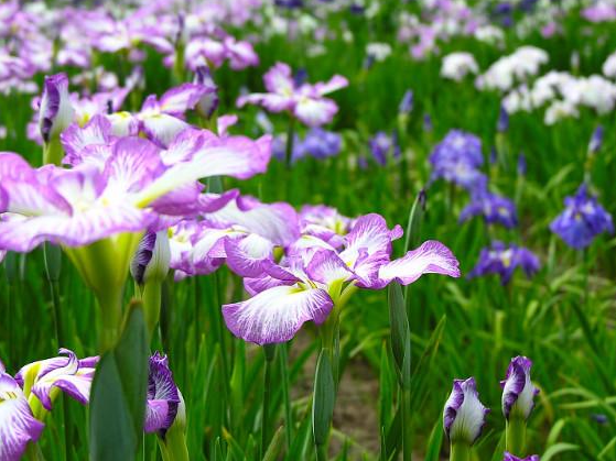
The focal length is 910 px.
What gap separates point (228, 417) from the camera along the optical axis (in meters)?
1.56

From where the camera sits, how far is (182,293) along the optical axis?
7.45ft

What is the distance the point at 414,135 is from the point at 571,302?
8.41ft

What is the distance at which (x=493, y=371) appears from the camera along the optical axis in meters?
2.33

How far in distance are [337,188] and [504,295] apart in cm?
98

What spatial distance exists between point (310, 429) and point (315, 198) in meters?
1.75

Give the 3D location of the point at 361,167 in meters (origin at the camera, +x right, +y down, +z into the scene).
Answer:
(0.23, -0.27, 3.91)

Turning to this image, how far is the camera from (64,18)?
568 cm

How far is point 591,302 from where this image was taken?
2.64 meters

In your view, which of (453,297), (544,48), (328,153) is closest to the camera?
(453,297)

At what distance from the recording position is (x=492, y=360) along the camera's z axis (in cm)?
233

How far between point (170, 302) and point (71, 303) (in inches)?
33.8

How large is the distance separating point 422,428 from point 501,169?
1616mm

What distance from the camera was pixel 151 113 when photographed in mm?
1497

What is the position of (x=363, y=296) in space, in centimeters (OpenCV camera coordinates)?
(17, 20, 279)

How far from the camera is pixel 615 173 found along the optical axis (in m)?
3.41

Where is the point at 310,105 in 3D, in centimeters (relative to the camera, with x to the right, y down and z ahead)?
(1, -31, 226)

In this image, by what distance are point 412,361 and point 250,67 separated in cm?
373

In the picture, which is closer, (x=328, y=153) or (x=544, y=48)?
(x=328, y=153)

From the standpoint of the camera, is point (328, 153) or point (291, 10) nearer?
point (328, 153)

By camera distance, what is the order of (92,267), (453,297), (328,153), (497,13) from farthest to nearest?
(497,13)
(328,153)
(453,297)
(92,267)

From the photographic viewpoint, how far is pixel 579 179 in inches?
139

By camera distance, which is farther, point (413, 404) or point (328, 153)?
point (328, 153)
